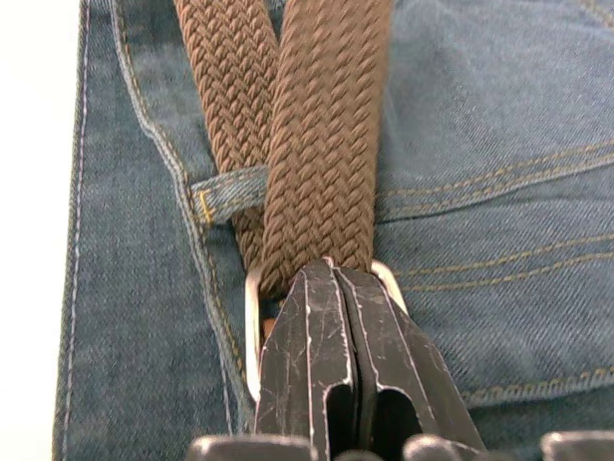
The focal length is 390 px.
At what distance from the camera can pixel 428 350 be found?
6.5 cm

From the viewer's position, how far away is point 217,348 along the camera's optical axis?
0.316ft

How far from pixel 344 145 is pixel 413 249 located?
34mm

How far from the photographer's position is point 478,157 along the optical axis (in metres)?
0.129

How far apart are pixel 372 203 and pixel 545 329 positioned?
54 millimetres

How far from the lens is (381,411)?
5.8 cm

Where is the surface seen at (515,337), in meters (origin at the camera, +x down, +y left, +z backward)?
(0.027, -0.052, -0.096)

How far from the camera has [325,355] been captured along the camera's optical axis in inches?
2.38

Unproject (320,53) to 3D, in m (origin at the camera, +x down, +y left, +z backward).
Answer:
(-0.046, -0.004, -0.104)

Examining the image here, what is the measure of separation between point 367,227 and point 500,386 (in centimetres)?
4.8

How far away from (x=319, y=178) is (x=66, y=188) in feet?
0.271

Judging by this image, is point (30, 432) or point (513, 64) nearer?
point (30, 432)

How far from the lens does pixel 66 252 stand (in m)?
0.114

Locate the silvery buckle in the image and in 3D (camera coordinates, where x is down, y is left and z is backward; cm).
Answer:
(250,339), at (2.6, 1.3, -9.1)

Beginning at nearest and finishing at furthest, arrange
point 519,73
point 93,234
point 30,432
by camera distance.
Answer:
point 30,432
point 93,234
point 519,73

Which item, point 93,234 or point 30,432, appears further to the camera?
point 93,234

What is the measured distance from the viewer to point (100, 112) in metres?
0.135

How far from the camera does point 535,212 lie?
0.388ft
